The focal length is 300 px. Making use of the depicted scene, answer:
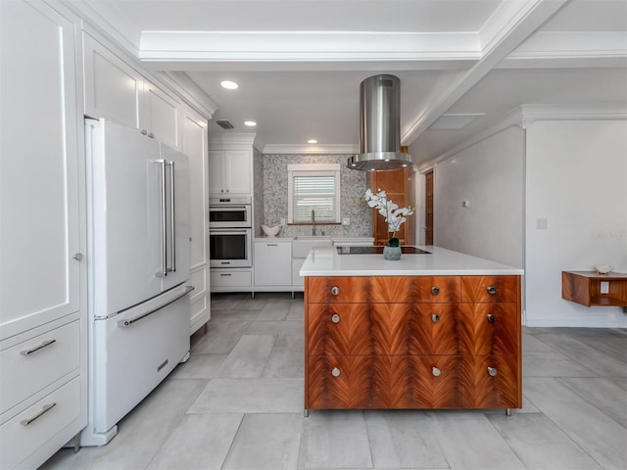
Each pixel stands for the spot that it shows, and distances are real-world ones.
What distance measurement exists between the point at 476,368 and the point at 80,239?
2.26 m

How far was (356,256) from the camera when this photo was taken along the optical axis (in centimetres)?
239

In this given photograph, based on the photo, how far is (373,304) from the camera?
5.73 feet

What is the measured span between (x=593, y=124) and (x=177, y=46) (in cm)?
407

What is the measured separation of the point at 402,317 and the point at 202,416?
1334 millimetres

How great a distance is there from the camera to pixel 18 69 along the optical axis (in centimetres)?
123

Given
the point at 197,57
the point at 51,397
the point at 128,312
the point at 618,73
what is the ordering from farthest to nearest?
the point at 618,73, the point at 197,57, the point at 128,312, the point at 51,397

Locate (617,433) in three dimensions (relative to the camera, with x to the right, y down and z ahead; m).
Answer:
(1.66, 1.08, 1.65)

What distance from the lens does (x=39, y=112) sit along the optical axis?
4.33 feet

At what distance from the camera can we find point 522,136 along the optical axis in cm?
332

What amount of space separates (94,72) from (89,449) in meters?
2.02

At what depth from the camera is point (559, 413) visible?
1825 millimetres

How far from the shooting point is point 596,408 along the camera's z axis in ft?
6.15

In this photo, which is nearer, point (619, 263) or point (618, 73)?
point (618, 73)

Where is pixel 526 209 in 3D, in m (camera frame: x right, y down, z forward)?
(2.33, -0.28, 3.31)

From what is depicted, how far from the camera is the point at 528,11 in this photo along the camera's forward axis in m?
1.61

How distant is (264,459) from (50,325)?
118cm

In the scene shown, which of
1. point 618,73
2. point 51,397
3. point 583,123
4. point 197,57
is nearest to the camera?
point 51,397

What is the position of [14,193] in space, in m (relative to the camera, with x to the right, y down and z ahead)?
(-1.20, -0.17, 1.21)

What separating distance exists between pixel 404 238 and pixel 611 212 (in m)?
2.42

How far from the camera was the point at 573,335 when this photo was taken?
3070mm

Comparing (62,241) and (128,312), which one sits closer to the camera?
(62,241)

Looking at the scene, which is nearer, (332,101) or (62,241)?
(62,241)
